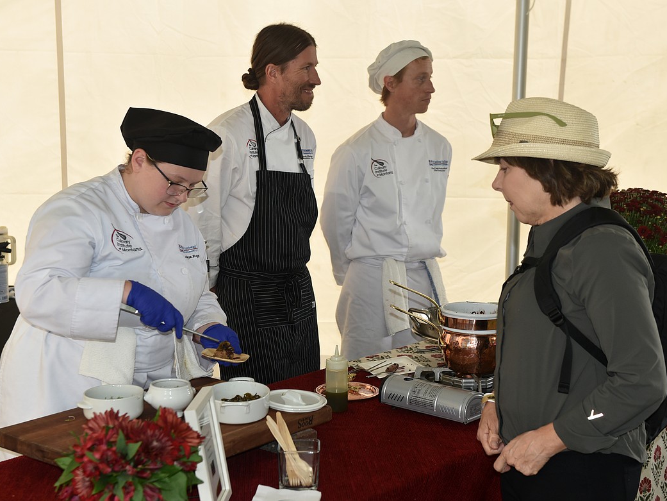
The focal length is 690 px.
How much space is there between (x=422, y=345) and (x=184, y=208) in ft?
3.59

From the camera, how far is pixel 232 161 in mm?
2747

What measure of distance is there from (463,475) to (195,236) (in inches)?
42.7

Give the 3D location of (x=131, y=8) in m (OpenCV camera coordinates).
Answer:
(-1.05, -1.26, 3.61)

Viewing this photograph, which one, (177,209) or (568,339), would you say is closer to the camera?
(568,339)

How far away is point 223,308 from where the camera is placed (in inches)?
111

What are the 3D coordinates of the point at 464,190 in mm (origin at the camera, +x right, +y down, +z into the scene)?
(793, -364, 4165)

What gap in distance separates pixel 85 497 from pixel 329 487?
0.62 meters

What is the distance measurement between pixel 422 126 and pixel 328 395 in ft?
6.42

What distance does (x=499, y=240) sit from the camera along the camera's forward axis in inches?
166

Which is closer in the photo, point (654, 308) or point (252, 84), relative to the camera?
point (654, 308)

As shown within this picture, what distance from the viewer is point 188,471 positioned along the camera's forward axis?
1.12m

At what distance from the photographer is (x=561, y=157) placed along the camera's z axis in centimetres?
155

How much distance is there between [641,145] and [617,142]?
14 centimetres

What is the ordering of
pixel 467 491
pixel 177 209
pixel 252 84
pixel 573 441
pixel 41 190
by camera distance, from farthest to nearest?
pixel 41 190, pixel 252 84, pixel 177 209, pixel 467 491, pixel 573 441

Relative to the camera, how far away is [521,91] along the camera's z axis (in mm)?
4051

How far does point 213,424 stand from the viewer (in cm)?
139

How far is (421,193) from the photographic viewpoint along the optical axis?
341 cm

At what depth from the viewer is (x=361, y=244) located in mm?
3378

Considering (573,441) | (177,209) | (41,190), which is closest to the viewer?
(573,441)

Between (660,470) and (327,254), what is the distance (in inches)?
82.4

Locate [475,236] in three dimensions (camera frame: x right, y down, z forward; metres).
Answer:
(0.86, -0.09, 4.21)

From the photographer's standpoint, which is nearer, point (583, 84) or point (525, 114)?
point (525, 114)
